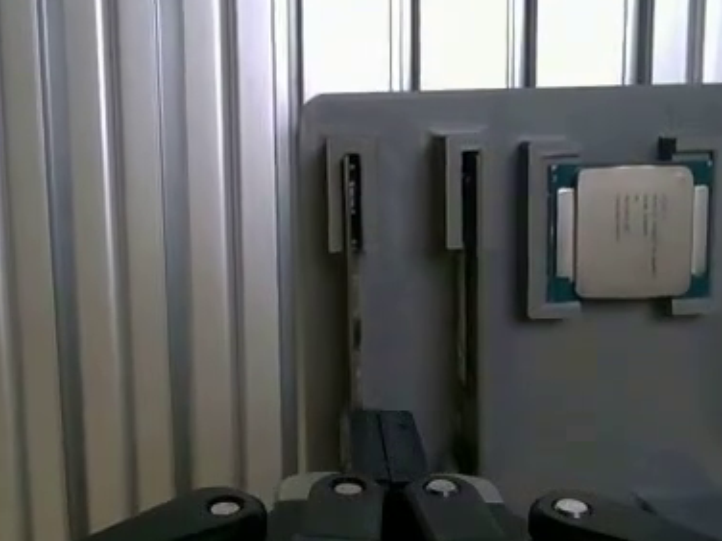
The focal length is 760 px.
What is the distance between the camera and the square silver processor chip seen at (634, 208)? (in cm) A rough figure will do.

24 cm

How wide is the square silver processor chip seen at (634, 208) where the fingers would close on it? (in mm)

37 mm

